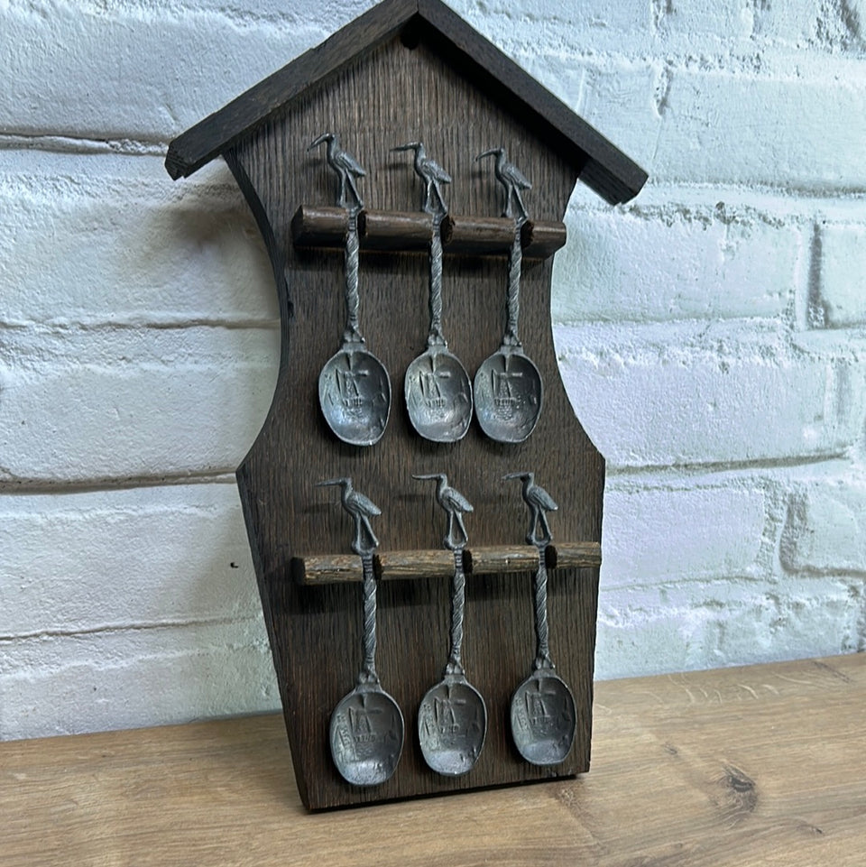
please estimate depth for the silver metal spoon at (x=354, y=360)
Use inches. 20.4 in
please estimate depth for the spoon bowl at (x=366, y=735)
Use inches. 20.3 in
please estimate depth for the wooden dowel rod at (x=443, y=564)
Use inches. 20.3 in
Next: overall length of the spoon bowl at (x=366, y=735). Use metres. 0.038 m
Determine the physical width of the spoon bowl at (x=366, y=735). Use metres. 0.027 m
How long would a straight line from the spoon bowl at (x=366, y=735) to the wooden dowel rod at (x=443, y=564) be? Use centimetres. 7.0 cm
